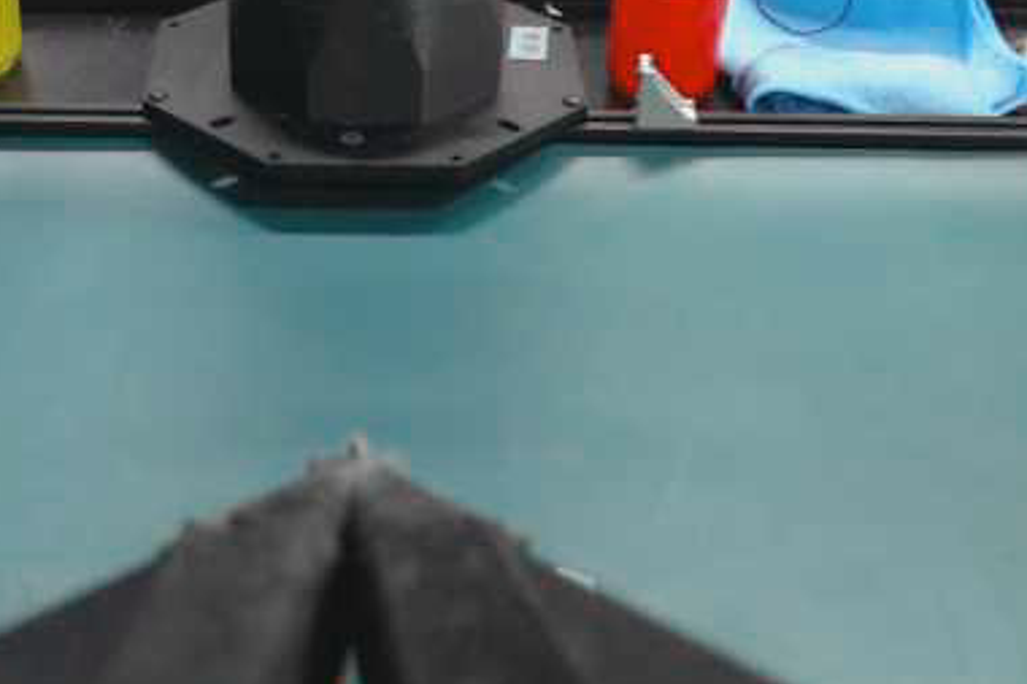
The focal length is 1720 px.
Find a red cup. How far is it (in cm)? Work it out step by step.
Pixel: (674, 4)
Edge pixels: (610, 16), (723, 20)
Span in the image = √((723 - 610)² + (20 - 16)²) = 113 px
Physical span ≈ 5.5 cm
Depth = focal length · physical span / span in the image = 1720 · 5.5 / 113 = 83.7 cm
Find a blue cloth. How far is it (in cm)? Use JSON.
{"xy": [882, 28], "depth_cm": 90.3}
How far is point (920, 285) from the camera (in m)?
0.732
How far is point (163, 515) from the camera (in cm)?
59.4
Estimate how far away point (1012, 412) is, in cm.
65.2
